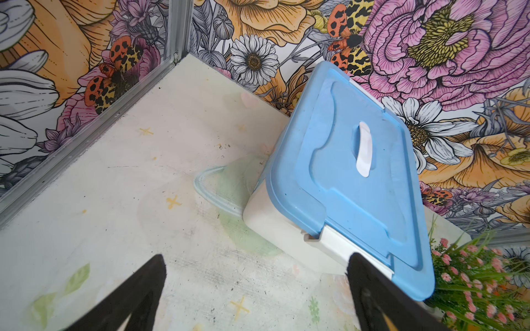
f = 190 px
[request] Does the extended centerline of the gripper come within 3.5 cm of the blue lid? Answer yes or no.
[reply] No.
